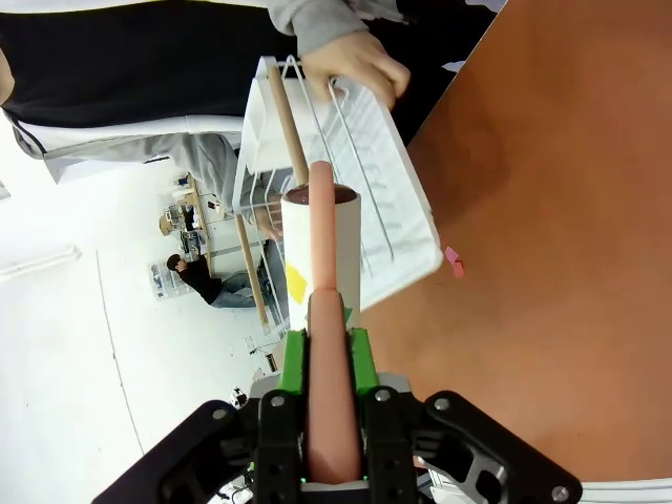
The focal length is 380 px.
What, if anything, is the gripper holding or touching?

It appears to be holding a long, smooth pinkish-brown object between its green fingers.

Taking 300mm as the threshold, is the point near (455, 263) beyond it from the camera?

yes

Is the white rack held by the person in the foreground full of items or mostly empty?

Mostly empty

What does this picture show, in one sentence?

A sideways view from a gripper shows a long pinkish-brown object in front of a white cylinder, with a person holding a white rack beside an orange-brown surface and another person in the background.

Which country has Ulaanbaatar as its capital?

Mongolia

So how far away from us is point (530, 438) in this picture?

Around 494mm.

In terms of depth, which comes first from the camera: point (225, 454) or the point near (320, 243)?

Point (225, 454) sits closer.

